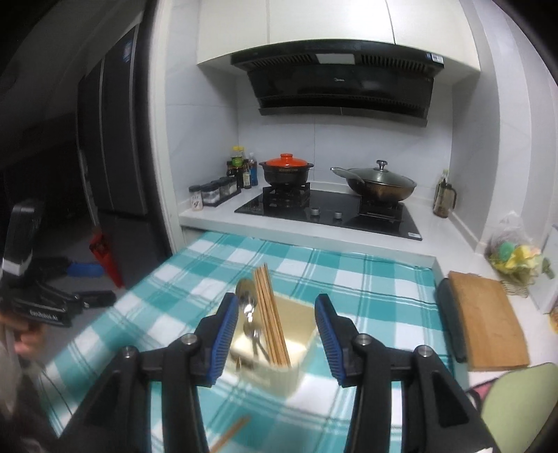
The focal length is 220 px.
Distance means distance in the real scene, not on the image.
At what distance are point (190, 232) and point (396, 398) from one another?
3.105ft

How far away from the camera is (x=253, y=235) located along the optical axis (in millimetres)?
774

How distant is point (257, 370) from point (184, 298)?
33.0 centimetres

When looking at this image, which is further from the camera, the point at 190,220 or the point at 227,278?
the point at 190,220

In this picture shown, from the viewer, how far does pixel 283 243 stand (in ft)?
2.43

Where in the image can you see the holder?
(299, 348)

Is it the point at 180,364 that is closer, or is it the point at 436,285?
the point at 180,364

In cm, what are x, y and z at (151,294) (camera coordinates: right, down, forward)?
(-34.9, 15.2, 51.6)

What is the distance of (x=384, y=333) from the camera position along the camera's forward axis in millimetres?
392

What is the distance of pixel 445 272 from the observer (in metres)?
0.47

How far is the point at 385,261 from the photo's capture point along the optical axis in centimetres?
61.5

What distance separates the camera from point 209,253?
0.71 metres

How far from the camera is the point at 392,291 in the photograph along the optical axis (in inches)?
20.00

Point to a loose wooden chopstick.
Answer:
(230, 434)

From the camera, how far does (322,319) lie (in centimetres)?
10.0

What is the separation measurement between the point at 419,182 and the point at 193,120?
3.889 feet

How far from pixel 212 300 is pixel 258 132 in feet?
3.36

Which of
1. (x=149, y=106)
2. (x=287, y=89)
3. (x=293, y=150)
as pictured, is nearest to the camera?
(x=149, y=106)

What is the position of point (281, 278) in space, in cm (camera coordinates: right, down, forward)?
(1.8, 10.2, 58.1)
